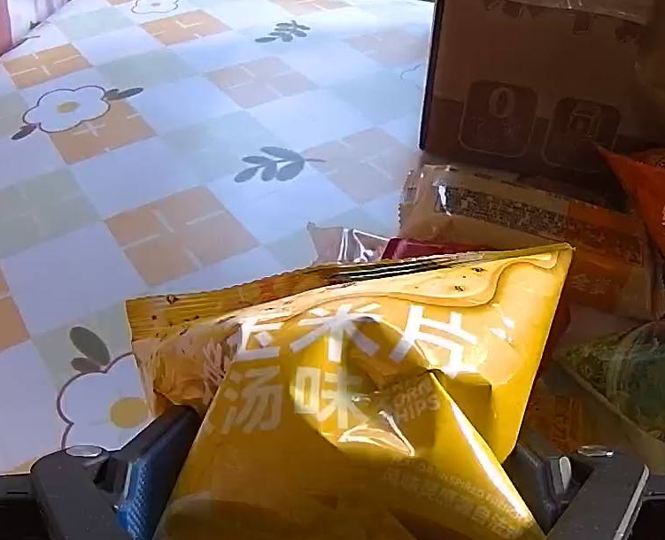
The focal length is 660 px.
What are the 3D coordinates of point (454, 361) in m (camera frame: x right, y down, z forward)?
(0.021, 0.016, 0.111)

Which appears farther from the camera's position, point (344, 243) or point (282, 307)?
point (344, 243)

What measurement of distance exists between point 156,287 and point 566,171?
0.22 meters

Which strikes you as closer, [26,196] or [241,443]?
[241,443]

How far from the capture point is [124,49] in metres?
0.44

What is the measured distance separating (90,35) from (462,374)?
44.7cm

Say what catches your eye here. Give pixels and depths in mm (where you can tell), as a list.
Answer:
- yellow chip bag (351, 372): 111 mm
- bench (42, 159): 340 mm
- orange-wrapped flat pack (529, 230)

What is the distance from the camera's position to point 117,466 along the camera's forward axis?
0.335ft

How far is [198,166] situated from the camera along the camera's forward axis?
33.9 centimetres

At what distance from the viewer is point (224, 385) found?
0.11m

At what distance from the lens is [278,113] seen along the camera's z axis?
38.0cm

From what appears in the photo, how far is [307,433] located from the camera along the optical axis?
0.10 meters

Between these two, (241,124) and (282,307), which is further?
(241,124)

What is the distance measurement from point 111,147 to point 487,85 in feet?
0.67

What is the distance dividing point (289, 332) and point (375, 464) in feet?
0.10

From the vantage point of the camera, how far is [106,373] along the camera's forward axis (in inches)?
9.55

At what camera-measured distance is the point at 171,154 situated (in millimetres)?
347

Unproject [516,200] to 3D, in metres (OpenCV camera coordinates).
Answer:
(0.081, -0.030, 0.284)
